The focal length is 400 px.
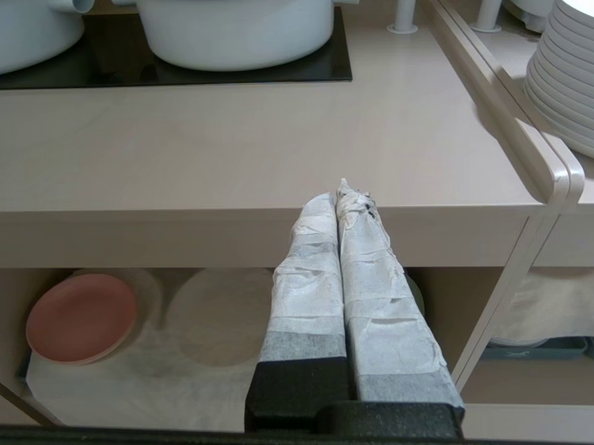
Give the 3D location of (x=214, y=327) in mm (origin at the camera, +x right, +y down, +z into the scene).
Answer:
(-158, 203, 772)

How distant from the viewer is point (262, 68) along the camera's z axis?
0.60m

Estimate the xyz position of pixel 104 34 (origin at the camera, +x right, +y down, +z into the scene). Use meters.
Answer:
(-0.346, -0.340, 0.723)

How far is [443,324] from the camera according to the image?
648mm

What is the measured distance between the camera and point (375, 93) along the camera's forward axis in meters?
0.53

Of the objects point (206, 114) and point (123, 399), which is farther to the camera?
point (123, 399)

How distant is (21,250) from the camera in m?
0.44

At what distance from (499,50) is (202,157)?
0.51m

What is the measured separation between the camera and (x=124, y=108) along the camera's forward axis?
0.54 meters

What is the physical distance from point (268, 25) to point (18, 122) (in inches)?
13.98

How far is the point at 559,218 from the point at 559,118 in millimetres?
108

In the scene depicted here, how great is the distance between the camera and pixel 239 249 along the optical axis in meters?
0.42

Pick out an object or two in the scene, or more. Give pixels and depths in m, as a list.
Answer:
- beige counter [184,148]: 0.462 m
- pink plate [81,318]: 0.787 m

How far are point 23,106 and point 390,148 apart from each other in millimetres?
499

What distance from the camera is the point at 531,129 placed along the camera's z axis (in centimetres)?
41.2

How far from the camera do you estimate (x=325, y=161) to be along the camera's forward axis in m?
0.43

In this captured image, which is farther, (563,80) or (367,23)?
(367,23)

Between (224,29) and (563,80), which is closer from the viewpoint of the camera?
(563,80)
